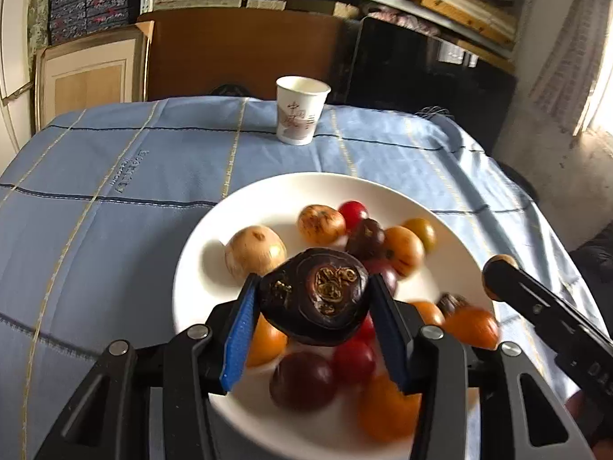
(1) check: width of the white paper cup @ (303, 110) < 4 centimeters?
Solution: No.
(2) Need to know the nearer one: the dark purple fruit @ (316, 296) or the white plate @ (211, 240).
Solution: The closer one is the dark purple fruit.
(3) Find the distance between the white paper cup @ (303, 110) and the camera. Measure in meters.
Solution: Depth: 0.346 meters.
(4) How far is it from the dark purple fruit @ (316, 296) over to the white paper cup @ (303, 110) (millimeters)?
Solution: I get 294 millimeters.
